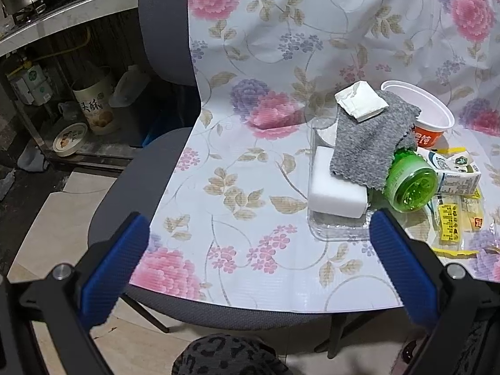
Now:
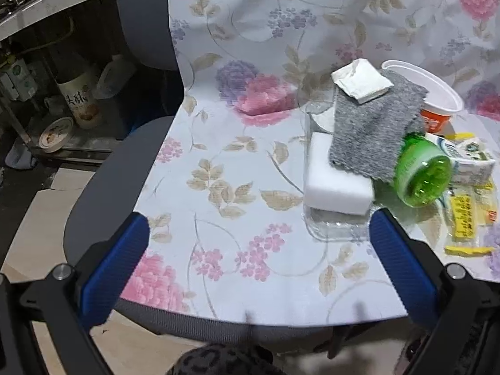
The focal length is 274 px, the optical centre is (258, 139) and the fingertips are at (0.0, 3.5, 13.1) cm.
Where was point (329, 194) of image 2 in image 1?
[329, 200]
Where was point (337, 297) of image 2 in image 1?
[334, 289]
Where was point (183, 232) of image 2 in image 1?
[201, 232]
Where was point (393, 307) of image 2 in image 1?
[384, 300]
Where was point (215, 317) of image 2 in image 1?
[228, 304]
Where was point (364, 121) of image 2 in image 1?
[361, 137]
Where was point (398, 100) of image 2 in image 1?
[392, 119]
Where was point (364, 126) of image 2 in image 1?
[361, 142]
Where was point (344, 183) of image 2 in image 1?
[343, 190]
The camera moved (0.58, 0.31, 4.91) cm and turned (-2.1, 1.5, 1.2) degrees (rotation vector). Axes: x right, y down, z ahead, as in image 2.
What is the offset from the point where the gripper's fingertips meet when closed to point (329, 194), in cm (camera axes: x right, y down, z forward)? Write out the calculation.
Same point in image 1: (329, 200)
Lens distortion: small
With the camera's turn undone = (329, 200) rotated by (2.1, -1.5, -1.2) degrees = (322, 188)
Parallax in x = 322 − 329 = -7 px, too small to triangulate
Depth by eye ≈ 26.3 cm
Right of the camera ≈ 7.1 cm
Down from the camera ≈ 5.5 cm
From the fingertips = (right, down, depth) − fingertips = (7.1, 5.5, 26.3) − (0.0, 3.5, 13.1) = (7.1, 2.0, 13.2) cm
Between the fingers? no
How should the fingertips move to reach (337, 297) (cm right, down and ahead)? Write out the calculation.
Same point in image 1: (334, 289)
Lens distortion: too large to triangulate
Depth by eye ≈ 23.1 cm
Right of the camera ≈ 7.8 cm
Down from the camera ≈ 15.7 cm
From the fingertips = (right, down, depth) − fingertips = (7.8, 15.7, 23.1) − (0.0, 3.5, 13.1) = (7.8, 12.2, 10.0) cm
Between the fingers? no
